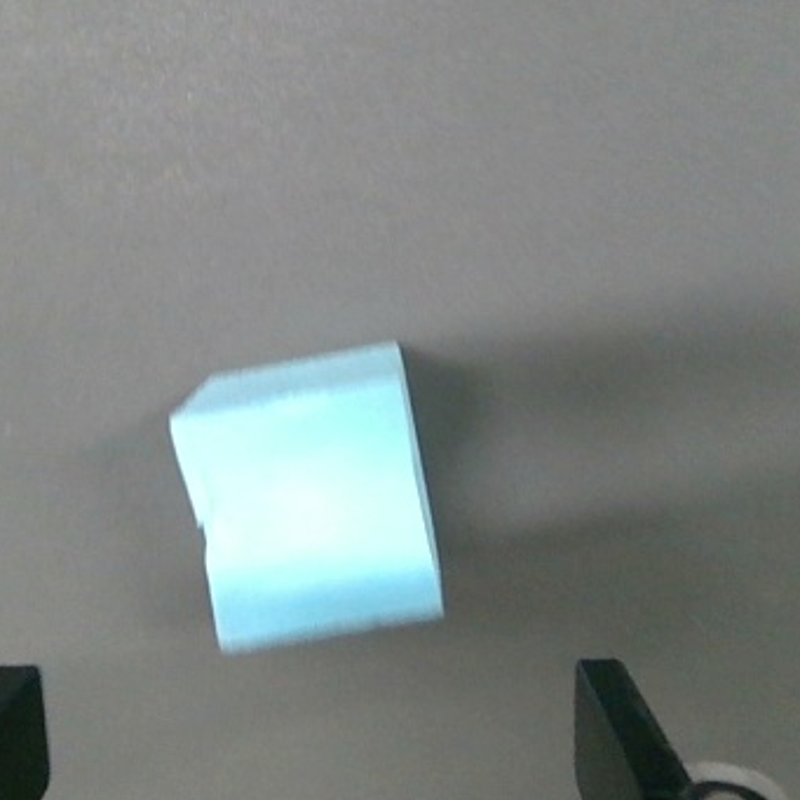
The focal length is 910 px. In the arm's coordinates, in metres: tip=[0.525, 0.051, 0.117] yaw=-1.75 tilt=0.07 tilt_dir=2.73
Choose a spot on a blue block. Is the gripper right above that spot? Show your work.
Blue block: pixel (310, 498)
Where the gripper would land: (332, 596)
Offset right in the image: about -0.005 m
Offset up in the image: about 0.026 m
Image right, in the arm's axes = (cos(yaw), sin(yaw)) = (cos(-1.75), sin(-1.75)) = (-0.178, -0.984)
Image up, in the arm's axes = (-sin(yaw), cos(yaw)) = (0.984, -0.178)
Move = offset right * image right + offset up * image up = -0.005 * (-0.178, -0.984) + 0.026 * (0.984, -0.178) = (0.026, 0.000) m
Target = tip + move = (0.525, 0.051) + (0.026, 0.000) = (0.551, 0.051) m
Length of the move = sqrt(0.026^2 + 0.000^2) = 0.026 m
Lined up (within 0.02 m)? 0.026 >= 0.02, so no
